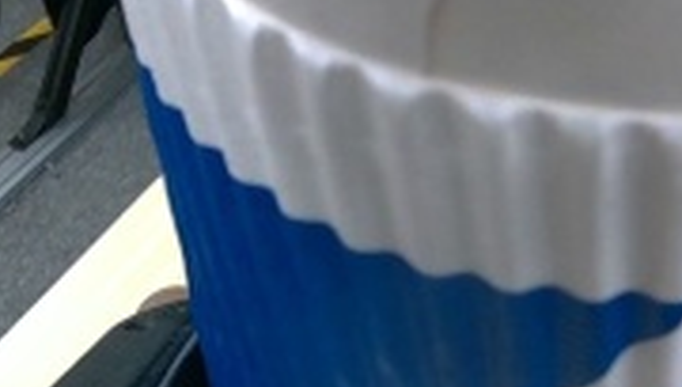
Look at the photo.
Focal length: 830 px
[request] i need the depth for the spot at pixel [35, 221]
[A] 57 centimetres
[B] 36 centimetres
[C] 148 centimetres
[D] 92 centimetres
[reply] [C] 148 centimetres
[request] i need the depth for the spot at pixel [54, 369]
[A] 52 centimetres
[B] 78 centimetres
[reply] [A] 52 centimetres
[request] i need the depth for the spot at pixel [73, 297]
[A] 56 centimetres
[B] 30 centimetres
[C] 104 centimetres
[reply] [A] 56 centimetres
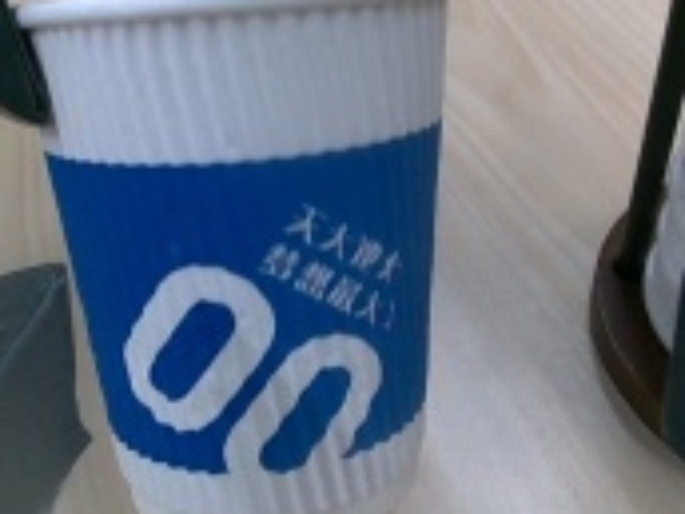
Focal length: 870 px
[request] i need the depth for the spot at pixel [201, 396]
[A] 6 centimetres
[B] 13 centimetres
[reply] [B] 13 centimetres
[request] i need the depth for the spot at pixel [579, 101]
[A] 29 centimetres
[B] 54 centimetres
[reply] [A] 29 centimetres
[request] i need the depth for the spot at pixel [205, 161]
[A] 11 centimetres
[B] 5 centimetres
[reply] [A] 11 centimetres
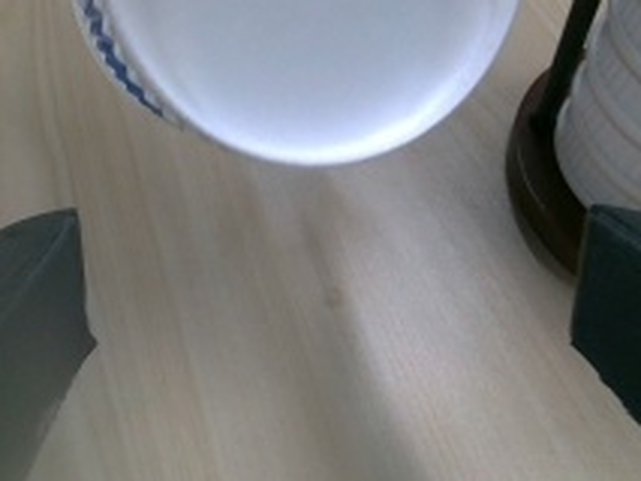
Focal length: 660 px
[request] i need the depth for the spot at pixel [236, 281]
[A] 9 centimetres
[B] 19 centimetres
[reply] [B] 19 centimetres
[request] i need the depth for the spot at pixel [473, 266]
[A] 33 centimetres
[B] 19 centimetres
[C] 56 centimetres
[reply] [B] 19 centimetres
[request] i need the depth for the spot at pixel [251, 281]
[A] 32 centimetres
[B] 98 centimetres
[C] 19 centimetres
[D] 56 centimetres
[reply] [C] 19 centimetres
